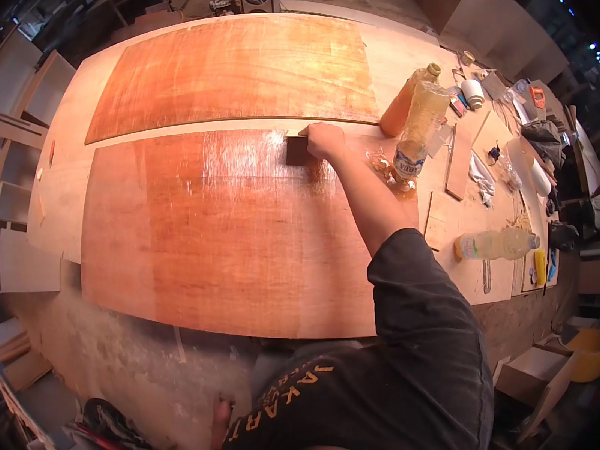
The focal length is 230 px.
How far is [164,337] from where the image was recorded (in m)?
1.284

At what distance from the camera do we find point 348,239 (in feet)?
2.043

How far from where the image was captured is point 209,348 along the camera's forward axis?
1.333 meters

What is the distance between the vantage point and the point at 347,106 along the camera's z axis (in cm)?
66.8

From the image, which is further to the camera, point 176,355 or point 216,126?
point 176,355

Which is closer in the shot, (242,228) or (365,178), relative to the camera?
(365,178)

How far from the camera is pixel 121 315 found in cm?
128.5

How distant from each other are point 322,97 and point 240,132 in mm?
292

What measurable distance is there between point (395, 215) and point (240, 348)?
4.632ft

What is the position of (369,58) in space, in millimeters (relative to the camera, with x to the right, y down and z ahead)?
(281, -653, 701)

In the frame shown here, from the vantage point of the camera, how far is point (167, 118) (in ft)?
2.090

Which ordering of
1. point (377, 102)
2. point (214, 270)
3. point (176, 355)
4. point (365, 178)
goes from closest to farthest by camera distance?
point (365, 178)
point (214, 270)
point (377, 102)
point (176, 355)

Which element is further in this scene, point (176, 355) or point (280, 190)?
point (176, 355)

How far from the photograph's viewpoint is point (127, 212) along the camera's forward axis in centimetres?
59.0

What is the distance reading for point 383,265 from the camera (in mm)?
318

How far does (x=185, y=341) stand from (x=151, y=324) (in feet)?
0.907

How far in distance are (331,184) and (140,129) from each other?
699mm

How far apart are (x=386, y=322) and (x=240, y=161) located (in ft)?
1.839

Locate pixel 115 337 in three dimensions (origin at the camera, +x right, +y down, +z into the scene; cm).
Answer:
(-149.2, 92.4, 125.9)

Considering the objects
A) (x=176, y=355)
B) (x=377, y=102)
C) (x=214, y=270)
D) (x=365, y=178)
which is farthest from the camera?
(x=176, y=355)

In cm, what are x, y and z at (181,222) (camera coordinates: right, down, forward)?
(-34.2, -0.7, 60.8)

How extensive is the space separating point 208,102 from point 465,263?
40.76 inches

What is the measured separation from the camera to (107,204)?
579mm
